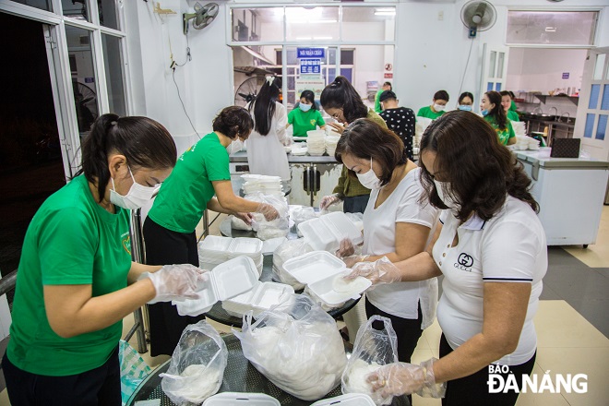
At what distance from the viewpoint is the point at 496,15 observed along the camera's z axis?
6.32 m

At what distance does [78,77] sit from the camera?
13.3 feet

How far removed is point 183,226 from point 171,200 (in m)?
0.16

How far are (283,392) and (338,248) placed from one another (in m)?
0.81

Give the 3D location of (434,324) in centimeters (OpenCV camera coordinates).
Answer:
(92, 86, 274)

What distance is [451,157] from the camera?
1025 mm

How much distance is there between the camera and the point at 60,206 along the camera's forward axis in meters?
0.91

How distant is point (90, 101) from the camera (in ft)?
13.9

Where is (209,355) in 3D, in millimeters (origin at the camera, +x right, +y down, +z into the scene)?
(-302, 488, 1232)

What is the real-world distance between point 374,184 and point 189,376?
1.01m

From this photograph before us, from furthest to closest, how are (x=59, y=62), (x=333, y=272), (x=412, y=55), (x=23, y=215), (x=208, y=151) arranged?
(x=412, y=55) > (x=23, y=215) > (x=59, y=62) > (x=208, y=151) > (x=333, y=272)

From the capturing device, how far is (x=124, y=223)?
1188 millimetres

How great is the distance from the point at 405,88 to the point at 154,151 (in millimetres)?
6379

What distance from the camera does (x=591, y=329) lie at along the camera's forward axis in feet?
8.73

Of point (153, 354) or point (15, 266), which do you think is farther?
point (15, 266)

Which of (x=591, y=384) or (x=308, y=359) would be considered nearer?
(x=308, y=359)

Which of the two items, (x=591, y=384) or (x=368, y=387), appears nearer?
(x=368, y=387)

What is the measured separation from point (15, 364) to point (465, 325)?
1268 mm

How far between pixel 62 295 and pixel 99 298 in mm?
80

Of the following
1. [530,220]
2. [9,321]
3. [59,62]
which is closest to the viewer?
[530,220]

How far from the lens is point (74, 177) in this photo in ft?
3.49

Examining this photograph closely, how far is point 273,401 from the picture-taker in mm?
1038

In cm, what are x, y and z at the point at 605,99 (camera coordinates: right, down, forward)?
(418, -144, 535)
